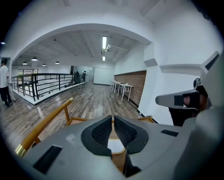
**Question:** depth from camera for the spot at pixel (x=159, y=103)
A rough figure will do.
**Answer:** 0.1m

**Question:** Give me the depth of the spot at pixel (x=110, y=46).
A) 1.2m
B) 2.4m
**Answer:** B

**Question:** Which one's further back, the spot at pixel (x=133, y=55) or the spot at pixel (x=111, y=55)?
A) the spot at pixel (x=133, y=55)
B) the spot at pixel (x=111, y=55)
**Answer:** B

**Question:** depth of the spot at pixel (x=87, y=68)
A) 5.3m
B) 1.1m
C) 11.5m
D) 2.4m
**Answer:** A

